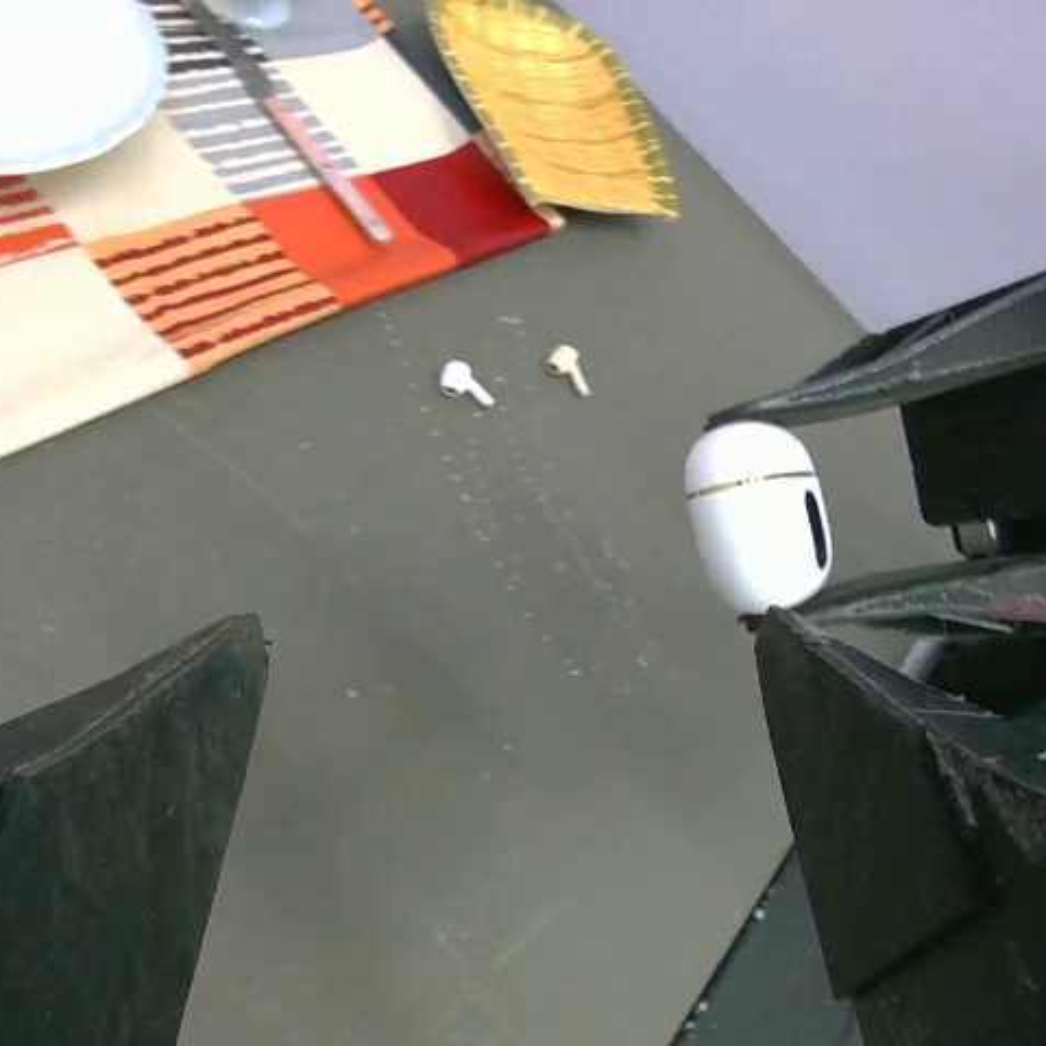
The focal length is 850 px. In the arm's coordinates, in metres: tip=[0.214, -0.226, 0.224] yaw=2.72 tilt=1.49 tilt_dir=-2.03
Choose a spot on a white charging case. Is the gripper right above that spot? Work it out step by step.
White charging case: at (759, 517)
Going straight down, the gripper lands at: (262, 879)
Offset right in the image ≈ 0.056 m
Offset up in the image ≈ 0.037 m
Image right, in the arm's axes = (cos(yaw), sin(yaw)) = (cos(2.72), sin(2.72)) = (-0.912, 0.409)
Image up, in the arm's axes = (-sin(yaw), cos(yaw)) = (-0.409, -0.912)
Move = offset right × image right + offset up × image up = 0.056 × (-0.912, 0.409) + 0.037 × (-0.409, -0.912) = (-0.066, -0.011) m
Goal = tip + move = (0.214, -0.226) + (-0.066, -0.011) = (0.148, -0.237) m
Distance to move = √((-0.066)² + (-0.011)²) = 0.067 m
Lined up (within 0.02 m)? 0.067 ≥ 0.02, so no
